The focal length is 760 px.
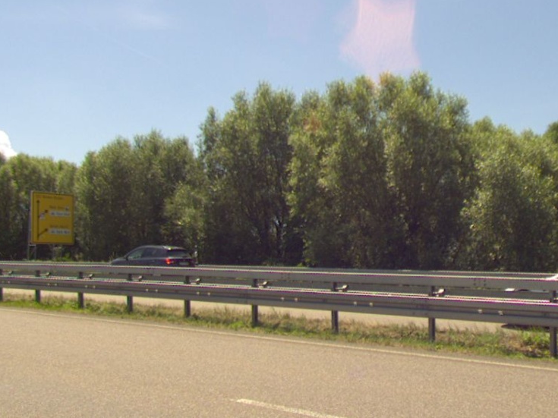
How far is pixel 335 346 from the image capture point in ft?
36.7

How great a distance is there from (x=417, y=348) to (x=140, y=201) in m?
39.4

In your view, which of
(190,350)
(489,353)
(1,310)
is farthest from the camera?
(1,310)

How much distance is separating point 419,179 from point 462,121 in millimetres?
4806

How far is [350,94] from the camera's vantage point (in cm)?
3346

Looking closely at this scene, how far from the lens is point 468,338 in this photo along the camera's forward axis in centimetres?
1171

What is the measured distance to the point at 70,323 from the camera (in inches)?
596

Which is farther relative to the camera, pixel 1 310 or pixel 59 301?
pixel 59 301

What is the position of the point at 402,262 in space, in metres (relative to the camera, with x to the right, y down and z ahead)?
(5.15, 2.17, 31.09)

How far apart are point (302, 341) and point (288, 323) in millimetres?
2283

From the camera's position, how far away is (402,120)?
104 ft

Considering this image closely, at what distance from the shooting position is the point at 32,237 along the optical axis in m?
60.2

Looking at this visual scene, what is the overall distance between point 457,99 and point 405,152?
4.87m

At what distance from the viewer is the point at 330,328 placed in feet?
44.7

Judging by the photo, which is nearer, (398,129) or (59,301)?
(59,301)

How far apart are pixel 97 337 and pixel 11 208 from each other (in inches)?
2108

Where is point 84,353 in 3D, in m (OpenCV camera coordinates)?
(-2.71, 1.97, 10.75)

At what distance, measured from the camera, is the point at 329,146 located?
34.5 metres

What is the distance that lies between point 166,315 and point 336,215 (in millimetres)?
16764

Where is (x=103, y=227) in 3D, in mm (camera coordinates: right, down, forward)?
(-11610, 1210, 51363)

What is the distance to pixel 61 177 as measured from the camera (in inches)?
2351

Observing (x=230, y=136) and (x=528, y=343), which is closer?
(x=528, y=343)

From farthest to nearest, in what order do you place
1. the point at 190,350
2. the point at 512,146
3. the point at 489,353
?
the point at 512,146
the point at 190,350
the point at 489,353
